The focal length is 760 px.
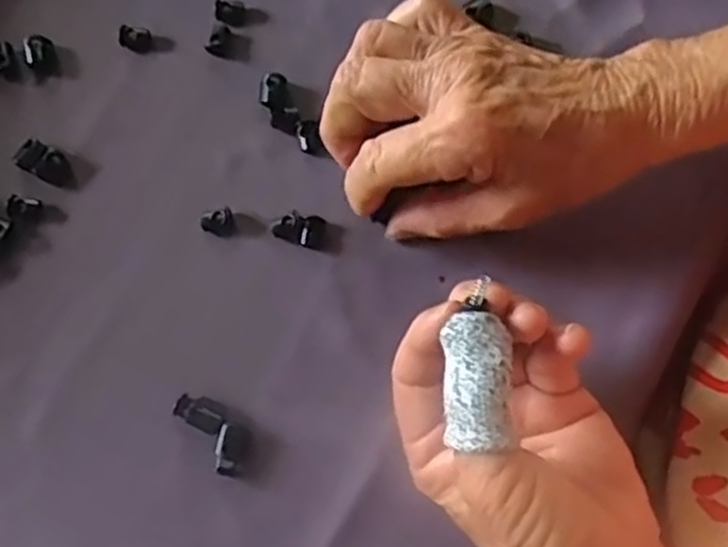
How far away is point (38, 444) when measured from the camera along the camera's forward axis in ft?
1.027

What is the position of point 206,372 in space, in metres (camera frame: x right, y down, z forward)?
(-0.066, 0.041, 0.317)

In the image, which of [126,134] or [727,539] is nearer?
[727,539]

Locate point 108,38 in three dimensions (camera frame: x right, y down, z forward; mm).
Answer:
(-120, -111, 355)

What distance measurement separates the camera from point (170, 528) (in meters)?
0.306

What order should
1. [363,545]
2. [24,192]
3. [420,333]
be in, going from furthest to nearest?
[24,192]
[363,545]
[420,333]

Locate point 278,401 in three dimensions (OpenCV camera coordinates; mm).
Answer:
(-36, 53, 315)

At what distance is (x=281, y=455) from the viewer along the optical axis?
31.2 centimetres

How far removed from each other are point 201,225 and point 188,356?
2.27 inches

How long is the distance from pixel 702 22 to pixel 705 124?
0.338 ft

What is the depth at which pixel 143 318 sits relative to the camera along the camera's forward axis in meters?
0.322

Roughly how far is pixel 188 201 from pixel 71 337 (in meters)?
0.077

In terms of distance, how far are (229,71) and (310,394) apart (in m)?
0.155

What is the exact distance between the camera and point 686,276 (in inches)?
13.35

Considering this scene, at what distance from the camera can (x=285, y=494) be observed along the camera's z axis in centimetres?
30.9

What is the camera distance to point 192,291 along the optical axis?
0.325 meters

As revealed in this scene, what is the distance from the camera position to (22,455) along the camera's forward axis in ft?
1.023

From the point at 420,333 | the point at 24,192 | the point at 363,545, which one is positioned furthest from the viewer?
the point at 24,192

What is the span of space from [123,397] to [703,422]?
243mm

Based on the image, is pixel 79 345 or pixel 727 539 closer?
pixel 727 539

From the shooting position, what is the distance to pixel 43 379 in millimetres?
318

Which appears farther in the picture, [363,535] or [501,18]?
[501,18]

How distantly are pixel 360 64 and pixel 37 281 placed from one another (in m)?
0.168
